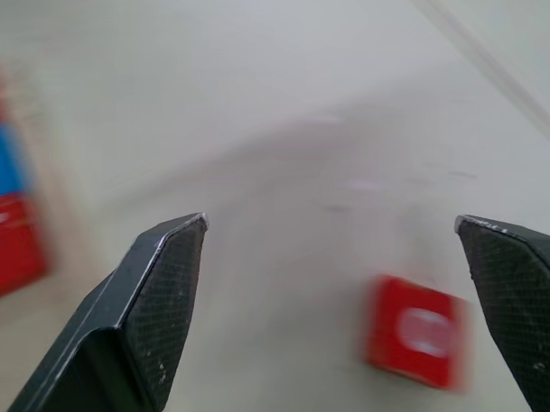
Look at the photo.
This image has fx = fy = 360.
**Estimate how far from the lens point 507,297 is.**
7.8 centimetres

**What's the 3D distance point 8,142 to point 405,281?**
15.1 centimetres

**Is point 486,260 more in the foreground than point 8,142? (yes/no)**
yes

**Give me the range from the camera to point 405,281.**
11.8 centimetres

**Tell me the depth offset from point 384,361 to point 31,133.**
2.5 centimetres

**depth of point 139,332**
6.2 centimetres

